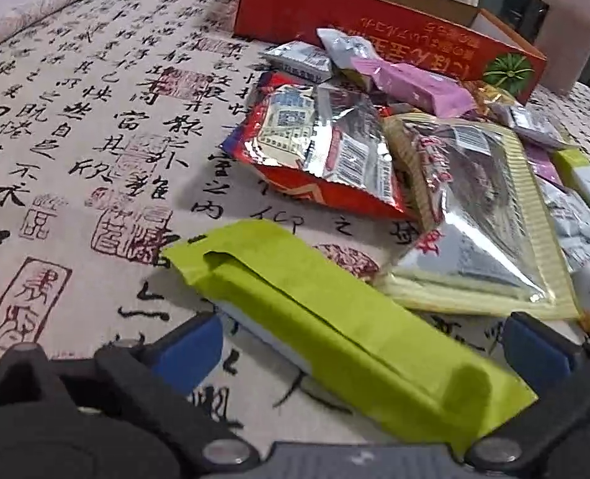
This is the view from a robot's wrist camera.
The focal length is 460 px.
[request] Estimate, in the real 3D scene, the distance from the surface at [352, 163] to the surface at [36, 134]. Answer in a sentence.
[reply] distance from the surface at [352, 163] to the surface at [36, 134] is roughly 17.6 centimeters
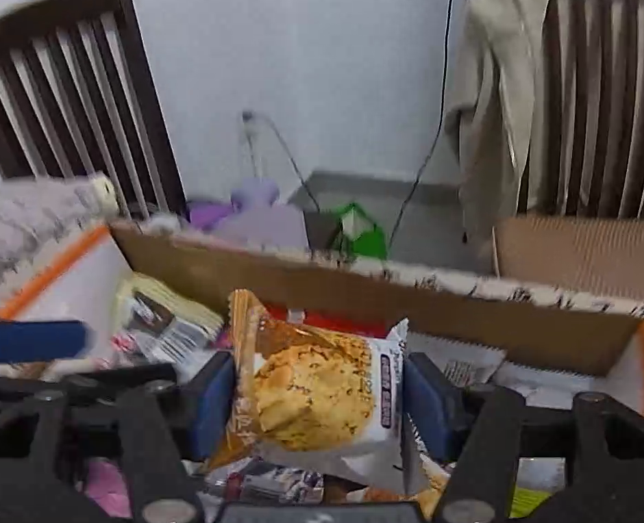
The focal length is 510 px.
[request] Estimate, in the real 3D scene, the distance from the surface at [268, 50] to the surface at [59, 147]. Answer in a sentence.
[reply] distance from the surface at [268, 50] to the surface at [59, 147] is roughly 83.8 centimeters
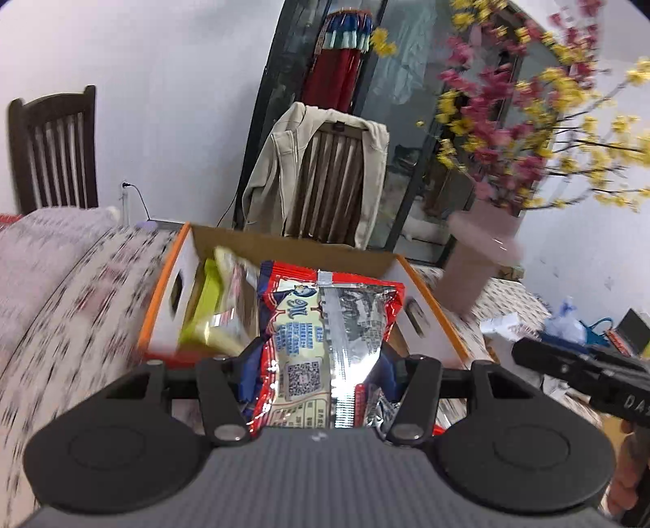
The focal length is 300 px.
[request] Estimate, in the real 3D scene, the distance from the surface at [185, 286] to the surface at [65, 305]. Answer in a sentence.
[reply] distance from the surface at [185, 286] to the surface at [65, 305] is roughly 16.6 centimeters
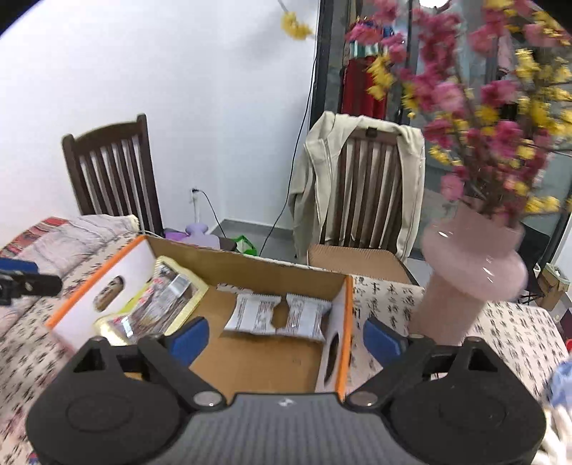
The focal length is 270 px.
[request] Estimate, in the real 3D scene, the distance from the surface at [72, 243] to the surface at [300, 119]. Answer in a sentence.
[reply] distance from the surface at [72, 243] to the surface at [300, 119] is roughly 140.2 centimeters
